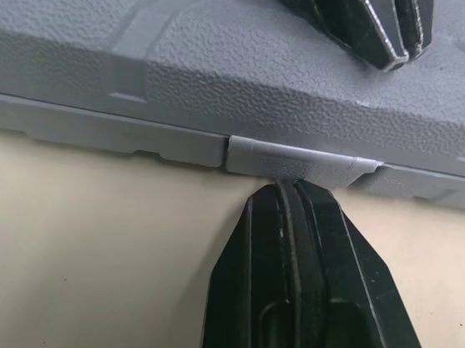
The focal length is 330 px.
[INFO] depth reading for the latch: 8.6 cm
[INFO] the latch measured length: 3.6 cm
